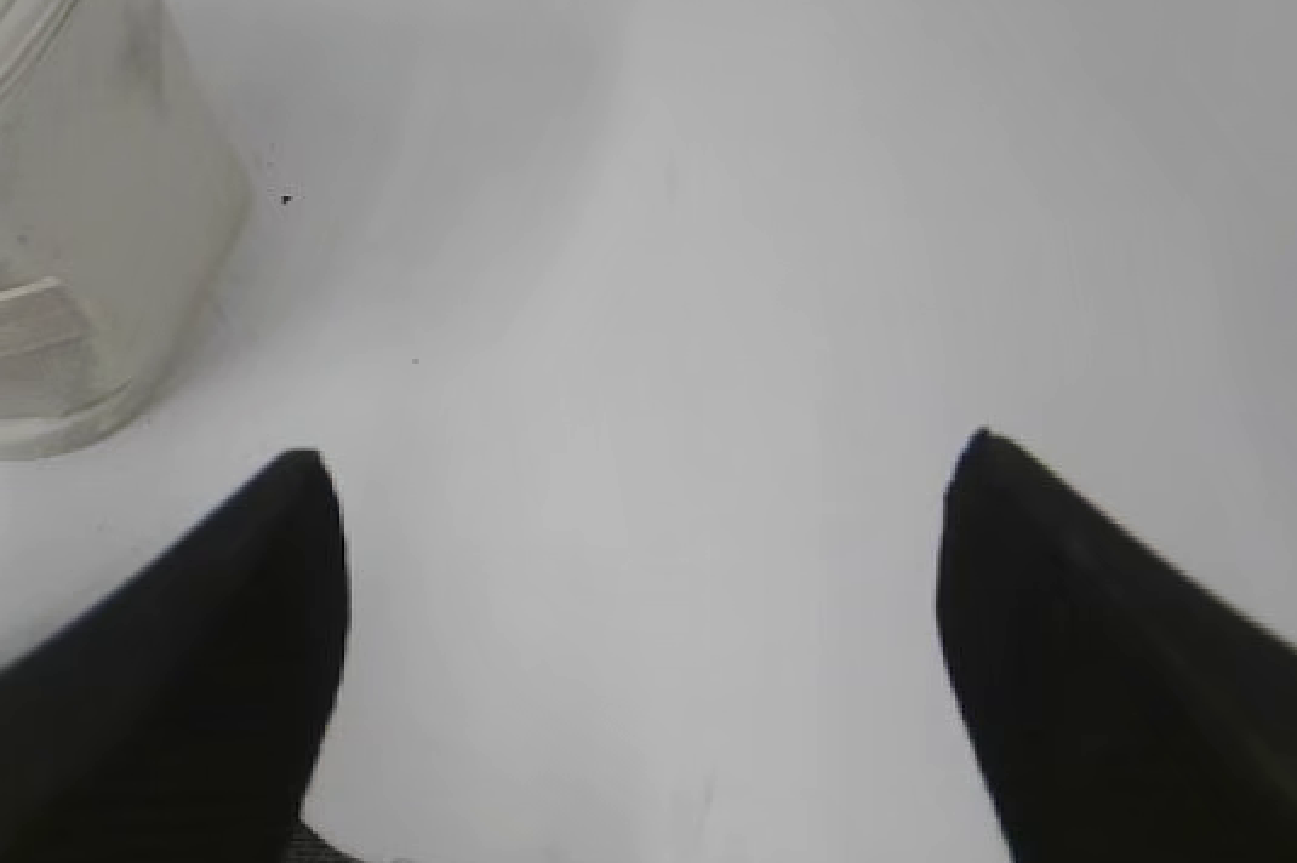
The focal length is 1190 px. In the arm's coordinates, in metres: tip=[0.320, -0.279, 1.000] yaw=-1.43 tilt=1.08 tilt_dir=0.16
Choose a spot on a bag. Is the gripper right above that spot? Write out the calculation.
Bag: pixel (25, 168)
Spot straight below the gripper: below the picture
Offset right in the picture ≈ -0.154 m
Offset up in the picture ≈ 0.153 m
Picture right, in the arm's axes = (cos(yaw), sin(yaw)) = (cos(-1.43), sin(-1.43)) = (0.140, -0.990)
Picture up, in the arm's axes = (-sin(yaw), cos(yaw)) = (0.990, 0.140)
Move = offset right × picture right + offset up × picture up = -0.154 × (0.140, -0.990) + 0.153 × (0.990, 0.140) = (0.130, 0.174) m
Target = tip + move = (0.320, -0.279) + (0.130, 0.174) = (0.450, -0.105) m
Distance to move = √(0.130² + 0.174²) = 0.217 m
Lined up (within 0.02 m)? 0.217 ≥ 0.02, so no
